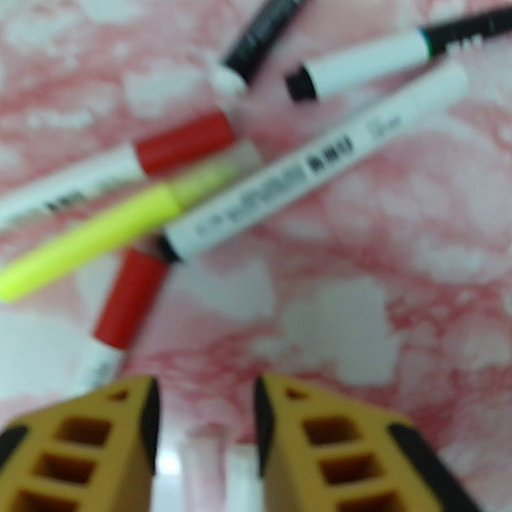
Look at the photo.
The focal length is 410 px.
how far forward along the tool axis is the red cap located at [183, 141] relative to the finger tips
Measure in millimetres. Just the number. 91
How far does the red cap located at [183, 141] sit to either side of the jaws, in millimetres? left 12
